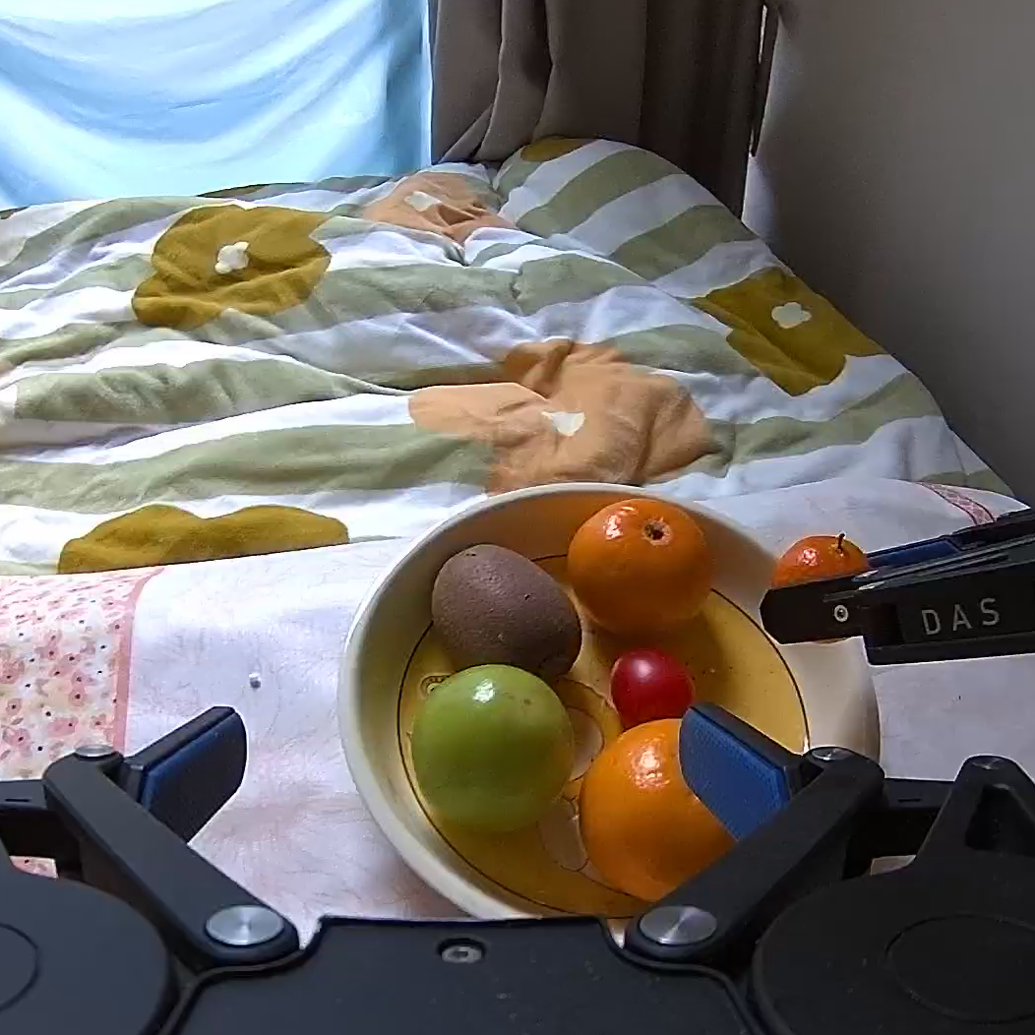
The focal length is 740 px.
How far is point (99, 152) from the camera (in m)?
1.143
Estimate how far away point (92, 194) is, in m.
1.190
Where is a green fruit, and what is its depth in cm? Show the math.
Location: (492, 733)
Opposite edges: (411, 748), (573, 748)
Span in pixels = 573 − 411 = 162 px
Real span ≈ 5.1 cm
Distance = focal length × real span / span in pixels = 740 × 5.1 / 162 = 23.3 cm
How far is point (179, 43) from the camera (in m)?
1.053
